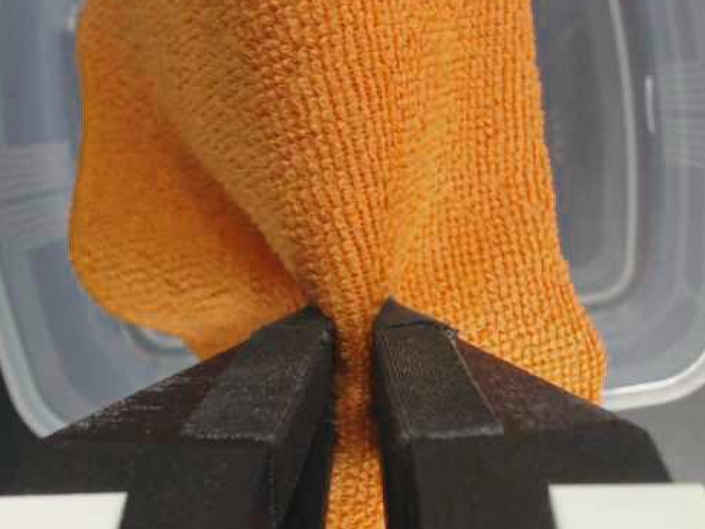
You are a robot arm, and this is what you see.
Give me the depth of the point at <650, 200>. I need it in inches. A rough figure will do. 11 inches or so.
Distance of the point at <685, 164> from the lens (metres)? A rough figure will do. Roughly 0.27 metres from the viewpoint.
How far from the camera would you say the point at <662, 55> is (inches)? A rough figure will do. The depth is 11 inches.
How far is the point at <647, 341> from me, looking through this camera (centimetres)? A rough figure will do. It's 29 centimetres away.
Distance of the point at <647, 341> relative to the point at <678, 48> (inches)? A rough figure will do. It's about 4 inches.
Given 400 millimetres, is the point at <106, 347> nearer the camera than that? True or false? True
